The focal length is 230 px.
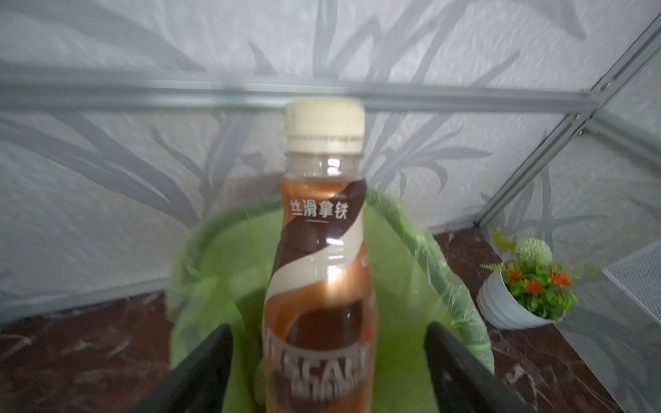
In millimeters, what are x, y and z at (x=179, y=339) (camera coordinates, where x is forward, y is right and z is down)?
(165, -107, 89)

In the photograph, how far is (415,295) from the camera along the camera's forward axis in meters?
0.28

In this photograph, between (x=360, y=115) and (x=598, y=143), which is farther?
(x=598, y=143)

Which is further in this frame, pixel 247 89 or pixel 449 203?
pixel 449 203

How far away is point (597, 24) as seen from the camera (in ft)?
1.26

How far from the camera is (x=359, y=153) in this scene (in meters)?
0.11

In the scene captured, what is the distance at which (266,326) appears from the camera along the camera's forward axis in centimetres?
11.2

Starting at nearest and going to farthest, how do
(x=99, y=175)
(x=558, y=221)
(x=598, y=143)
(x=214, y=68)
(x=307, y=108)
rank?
(x=307, y=108) → (x=214, y=68) → (x=99, y=175) → (x=598, y=143) → (x=558, y=221)

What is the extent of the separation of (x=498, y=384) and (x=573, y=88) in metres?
0.67

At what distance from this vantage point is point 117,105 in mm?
241

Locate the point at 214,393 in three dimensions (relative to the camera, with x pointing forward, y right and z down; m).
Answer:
(0.089, -0.044, 0.067)

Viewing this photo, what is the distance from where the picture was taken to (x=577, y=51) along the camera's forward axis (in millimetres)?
410

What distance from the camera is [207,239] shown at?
233 mm

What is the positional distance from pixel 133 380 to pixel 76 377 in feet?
0.28

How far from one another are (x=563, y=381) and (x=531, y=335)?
3.36 inches

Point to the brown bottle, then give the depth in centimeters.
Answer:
(322, 272), 10.4 centimeters

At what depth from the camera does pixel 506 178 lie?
25.93 inches

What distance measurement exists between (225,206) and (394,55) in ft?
1.17
